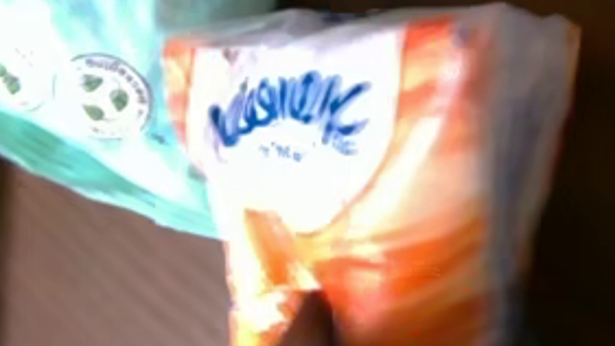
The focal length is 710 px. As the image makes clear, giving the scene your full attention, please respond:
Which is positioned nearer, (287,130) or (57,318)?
(287,130)

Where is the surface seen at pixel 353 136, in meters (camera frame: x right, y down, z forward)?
(0.005, -0.004, 0.076)

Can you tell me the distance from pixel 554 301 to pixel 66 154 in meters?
0.08

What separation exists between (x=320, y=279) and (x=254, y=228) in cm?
1.1

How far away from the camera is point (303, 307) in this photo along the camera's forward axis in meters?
0.09

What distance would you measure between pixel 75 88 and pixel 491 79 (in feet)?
0.21

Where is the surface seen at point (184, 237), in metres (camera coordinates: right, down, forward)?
(-0.023, 0.012, 0.142)

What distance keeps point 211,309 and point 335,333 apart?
0.200 ft

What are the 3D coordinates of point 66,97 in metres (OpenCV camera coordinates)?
(-0.034, -0.011, 0.107)

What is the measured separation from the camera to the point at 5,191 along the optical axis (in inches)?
7.03

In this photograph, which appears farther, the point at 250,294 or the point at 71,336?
the point at 71,336

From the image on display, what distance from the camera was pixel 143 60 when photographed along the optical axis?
10.3cm

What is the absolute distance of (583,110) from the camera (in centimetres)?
9.0

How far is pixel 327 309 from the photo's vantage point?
0.283 ft

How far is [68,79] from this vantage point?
106 mm

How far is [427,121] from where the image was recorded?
7.2 cm

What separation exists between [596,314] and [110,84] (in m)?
0.07

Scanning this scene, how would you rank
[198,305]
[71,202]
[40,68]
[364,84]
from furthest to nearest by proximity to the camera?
[71,202] > [198,305] > [40,68] > [364,84]

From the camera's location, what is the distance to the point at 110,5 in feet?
0.33

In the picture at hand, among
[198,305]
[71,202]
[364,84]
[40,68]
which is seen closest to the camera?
[364,84]

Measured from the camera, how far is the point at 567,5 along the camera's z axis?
9.0 cm

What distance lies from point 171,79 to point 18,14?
0.03 m

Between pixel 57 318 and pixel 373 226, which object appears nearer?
pixel 373 226
